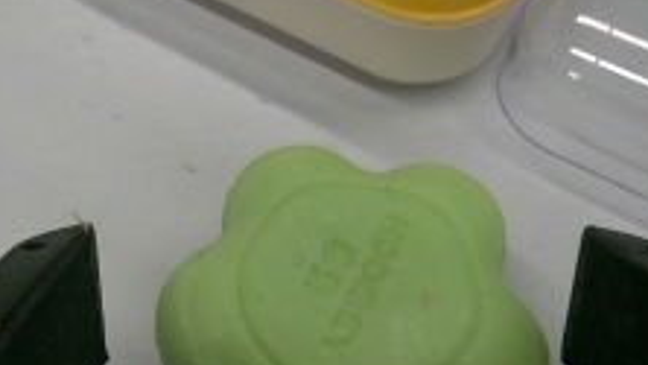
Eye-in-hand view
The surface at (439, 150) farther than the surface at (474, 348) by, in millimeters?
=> approximately 63 mm
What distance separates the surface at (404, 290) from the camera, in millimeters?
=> approximately 99 mm
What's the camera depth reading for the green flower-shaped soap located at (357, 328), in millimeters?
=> approximately 96 mm
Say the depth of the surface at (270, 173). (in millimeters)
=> approximately 113 mm
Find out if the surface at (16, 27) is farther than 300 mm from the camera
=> no
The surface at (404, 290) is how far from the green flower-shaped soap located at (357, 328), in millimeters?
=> approximately 10 mm
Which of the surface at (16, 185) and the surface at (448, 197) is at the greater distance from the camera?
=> the surface at (16, 185)
